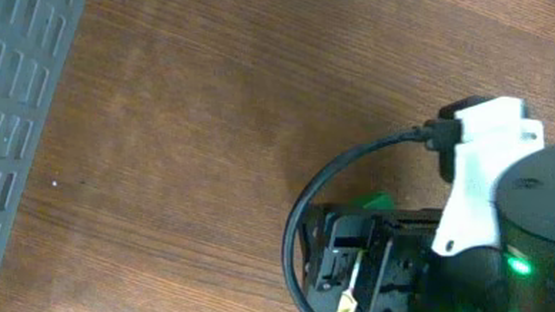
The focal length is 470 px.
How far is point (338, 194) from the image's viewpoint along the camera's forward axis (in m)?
0.366

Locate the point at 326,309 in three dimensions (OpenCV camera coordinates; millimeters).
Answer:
(27, 86, 252)

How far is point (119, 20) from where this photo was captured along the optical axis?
37.1cm

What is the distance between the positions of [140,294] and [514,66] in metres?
0.350

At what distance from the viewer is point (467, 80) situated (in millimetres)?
376

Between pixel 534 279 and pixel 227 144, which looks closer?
pixel 534 279

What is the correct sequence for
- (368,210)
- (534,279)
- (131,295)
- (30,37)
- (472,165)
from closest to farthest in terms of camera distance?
1. (534,279)
2. (472,165)
3. (368,210)
4. (30,37)
5. (131,295)

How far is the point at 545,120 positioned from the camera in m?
0.376

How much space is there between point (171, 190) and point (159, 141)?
3.9 cm

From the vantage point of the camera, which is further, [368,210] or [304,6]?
[304,6]

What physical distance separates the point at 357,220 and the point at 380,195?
0.421ft

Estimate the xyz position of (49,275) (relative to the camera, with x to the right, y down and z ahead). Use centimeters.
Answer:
(-17.8, 9.4, 35.4)

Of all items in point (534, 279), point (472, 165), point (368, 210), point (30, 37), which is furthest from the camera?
point (30, 37)

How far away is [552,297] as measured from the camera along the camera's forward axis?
12.7 cm

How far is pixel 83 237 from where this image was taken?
35.7cm

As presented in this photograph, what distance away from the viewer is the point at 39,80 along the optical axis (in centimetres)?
32.4

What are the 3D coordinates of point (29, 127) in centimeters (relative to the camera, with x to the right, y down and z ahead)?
(-17.5, -2.0, 33.0)

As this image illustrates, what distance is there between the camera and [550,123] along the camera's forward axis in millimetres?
376

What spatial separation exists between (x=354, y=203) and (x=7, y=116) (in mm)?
248

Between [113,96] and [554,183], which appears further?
[113,96]

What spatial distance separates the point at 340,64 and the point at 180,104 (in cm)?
13.0

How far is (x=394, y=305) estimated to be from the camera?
23.3 centimetres

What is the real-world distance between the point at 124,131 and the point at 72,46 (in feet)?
0.257
